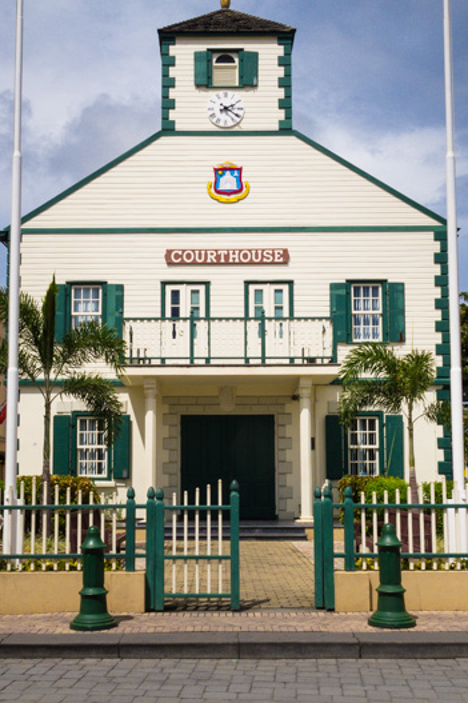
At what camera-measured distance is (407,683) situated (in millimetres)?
6294

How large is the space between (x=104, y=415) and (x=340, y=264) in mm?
6403

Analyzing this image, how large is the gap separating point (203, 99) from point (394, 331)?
6.81m

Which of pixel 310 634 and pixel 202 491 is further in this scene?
pixel 202 491

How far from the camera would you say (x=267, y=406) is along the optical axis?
18.9m

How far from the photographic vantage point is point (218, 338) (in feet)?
58.9

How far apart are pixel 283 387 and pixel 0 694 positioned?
13.1 metres

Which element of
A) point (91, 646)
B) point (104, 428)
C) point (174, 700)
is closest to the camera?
point (174, 700)

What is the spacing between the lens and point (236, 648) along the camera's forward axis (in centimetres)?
716

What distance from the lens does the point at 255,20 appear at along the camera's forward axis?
2046 centimetres

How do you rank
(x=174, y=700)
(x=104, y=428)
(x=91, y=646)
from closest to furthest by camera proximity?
(x=174, y=700), (x=91, y=646), (x=104, y=428)

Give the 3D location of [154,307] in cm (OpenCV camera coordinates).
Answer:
(-173, -95, 1867)

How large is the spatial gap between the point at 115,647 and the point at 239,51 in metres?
15.8

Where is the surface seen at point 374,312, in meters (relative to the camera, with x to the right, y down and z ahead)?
(3.02, -0.84, 18.71)

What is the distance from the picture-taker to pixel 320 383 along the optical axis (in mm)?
18269

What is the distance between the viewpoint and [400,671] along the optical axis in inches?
263

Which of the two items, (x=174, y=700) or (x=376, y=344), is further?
(x=376, y=344)

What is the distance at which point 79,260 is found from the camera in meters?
18.8

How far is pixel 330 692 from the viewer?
6031mm

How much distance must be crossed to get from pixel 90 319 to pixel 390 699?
1387cm

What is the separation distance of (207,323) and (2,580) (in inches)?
389

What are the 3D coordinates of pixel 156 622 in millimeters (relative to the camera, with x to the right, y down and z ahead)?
(-724, 2534, 8106)

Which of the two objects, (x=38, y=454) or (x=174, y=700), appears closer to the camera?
(x=174, y=700)
